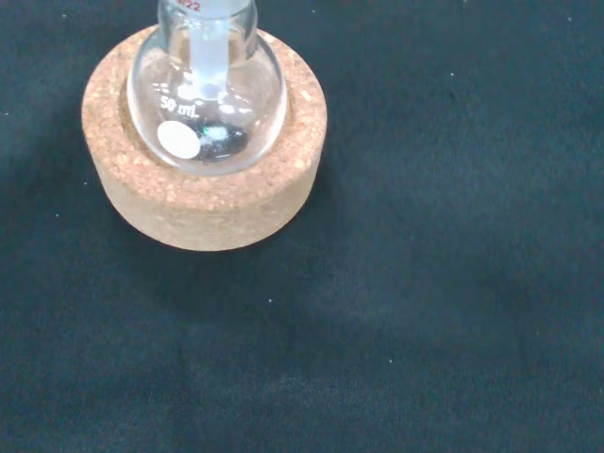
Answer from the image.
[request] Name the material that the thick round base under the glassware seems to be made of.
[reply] Cork
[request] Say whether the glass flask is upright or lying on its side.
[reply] The flask is upright.
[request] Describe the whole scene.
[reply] A clear round-bottom flask marked 50 mL sits in a light brown cork ring near the upper left. The top of the flask is cut off by the edge of the photo. The rest of the view is a dark blue surface with a few tiny pale specks.
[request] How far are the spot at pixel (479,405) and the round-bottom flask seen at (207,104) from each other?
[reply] 12.5 cm
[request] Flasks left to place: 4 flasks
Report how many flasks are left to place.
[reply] 4 flasks
